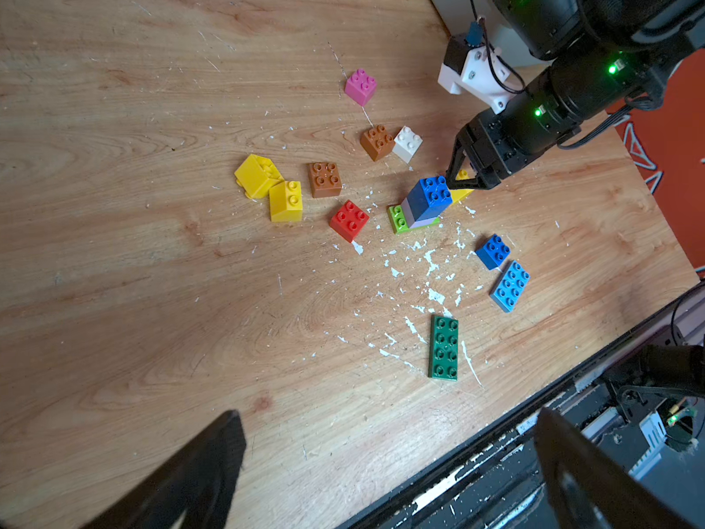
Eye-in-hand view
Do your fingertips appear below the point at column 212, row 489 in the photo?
No.
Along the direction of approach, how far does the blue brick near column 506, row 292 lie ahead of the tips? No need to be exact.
The axial distance from the jaws to the blue brick near column 506, row 292 is 10 inches.
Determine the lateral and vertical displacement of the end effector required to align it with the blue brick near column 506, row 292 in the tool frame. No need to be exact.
The alignment correction needed for the blue brick near column 506, row 292 in the gripper's own frame is 6 inches to the right and 5 inches down.
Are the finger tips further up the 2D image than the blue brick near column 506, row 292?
No.
